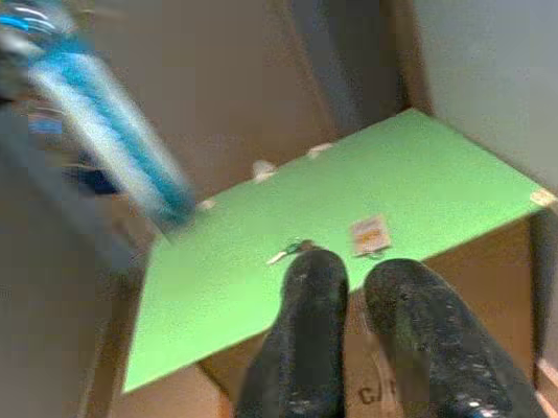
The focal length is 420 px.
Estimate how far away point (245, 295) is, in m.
0.61
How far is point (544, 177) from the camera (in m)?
0.55
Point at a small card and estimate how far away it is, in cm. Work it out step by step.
Position in the image: (370, 232)
Edges: (353, 241), (387, 231)
Apparent size = √((387 − 353)² + (241 − 231)²) = 35 px
Actual size ≈ 5.0 cm
Depth = focal length × actual size / apparent size = 420 × 5.0 / 35 = 60.0 cm
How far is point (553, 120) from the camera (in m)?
0.49
